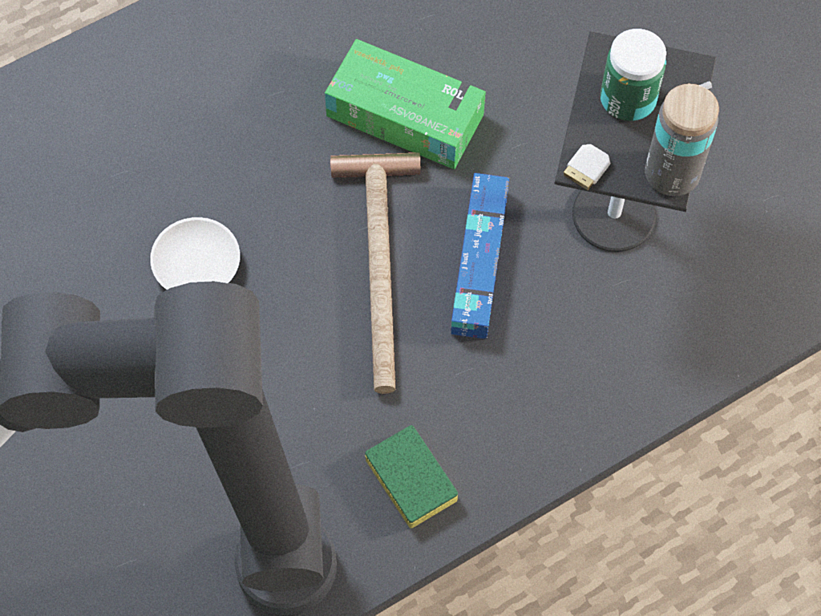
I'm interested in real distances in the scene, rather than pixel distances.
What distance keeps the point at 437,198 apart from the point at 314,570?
54.6cm

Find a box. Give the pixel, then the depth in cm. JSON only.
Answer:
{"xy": [405, 103], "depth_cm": 215.9}

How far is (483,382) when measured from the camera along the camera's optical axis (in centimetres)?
206.4

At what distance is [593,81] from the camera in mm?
1969

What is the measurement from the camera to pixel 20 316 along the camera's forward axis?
1502 mm

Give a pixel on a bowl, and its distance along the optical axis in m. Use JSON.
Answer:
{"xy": [195, 253], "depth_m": 2.129}

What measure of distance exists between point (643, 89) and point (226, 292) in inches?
26.02

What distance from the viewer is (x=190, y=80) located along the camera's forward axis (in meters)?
2.24

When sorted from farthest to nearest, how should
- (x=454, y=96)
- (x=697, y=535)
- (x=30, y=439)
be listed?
(x=697, y=535)
(x=454, y=96)
(x=30, y=439)

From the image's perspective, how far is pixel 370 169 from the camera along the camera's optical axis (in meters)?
2.16

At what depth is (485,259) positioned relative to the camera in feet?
6.85

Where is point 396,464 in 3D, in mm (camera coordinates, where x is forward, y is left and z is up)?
(1993, 16, -178)

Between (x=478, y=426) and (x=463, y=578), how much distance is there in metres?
0.74

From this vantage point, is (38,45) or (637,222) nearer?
(637,222)

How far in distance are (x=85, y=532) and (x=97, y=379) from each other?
0.57 meters

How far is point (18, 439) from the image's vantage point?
2.03 meters

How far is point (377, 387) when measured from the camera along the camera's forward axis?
2.04 metres

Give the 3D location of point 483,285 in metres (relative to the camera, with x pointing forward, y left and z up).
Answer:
(2.074, -0.086, 0.026)

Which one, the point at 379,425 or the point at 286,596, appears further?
the point at 379,425
